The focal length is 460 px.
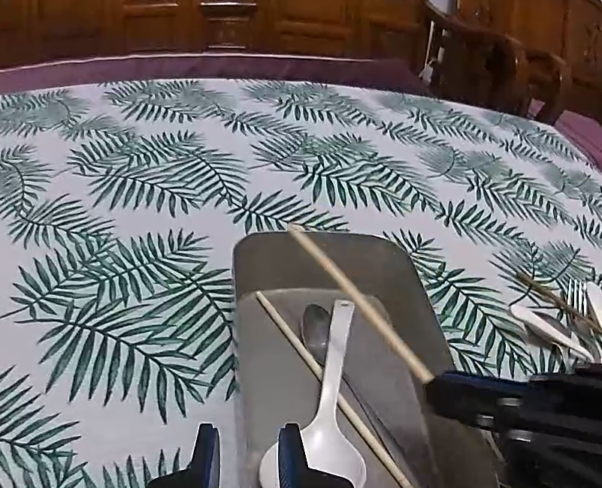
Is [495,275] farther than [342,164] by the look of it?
No

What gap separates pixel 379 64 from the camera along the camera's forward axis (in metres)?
1.32

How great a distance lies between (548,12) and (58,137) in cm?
160.4

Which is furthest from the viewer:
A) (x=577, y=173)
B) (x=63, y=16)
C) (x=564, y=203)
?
(x=63, y=16)

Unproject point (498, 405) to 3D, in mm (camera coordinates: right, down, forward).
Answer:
(81, 61, 166)

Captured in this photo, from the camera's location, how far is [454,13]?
135.3cm

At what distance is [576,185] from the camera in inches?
25.01

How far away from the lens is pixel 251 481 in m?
0.22

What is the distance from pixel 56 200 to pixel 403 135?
0.45m

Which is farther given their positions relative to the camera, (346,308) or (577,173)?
(577,173)

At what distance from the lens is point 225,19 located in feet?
4.06

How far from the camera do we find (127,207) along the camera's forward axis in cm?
41.3

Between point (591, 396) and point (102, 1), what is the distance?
4.707ft

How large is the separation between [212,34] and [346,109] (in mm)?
772

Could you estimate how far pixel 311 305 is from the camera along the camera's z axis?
319mm

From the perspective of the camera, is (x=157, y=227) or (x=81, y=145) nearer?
(x=157, y=227)

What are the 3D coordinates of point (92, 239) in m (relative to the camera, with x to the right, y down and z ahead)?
(-0.179, -0.009, 0.371)

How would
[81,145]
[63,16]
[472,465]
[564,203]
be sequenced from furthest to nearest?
[63,16] > [564,203] > [81,145] > [472,465]

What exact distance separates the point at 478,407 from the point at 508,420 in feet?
0.07

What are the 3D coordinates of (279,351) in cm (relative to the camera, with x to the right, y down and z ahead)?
(-1.4, 7.1, 30.1)

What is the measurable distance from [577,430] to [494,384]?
0.06 metres

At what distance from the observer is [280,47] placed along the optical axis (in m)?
1.29

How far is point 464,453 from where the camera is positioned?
0.746 feet
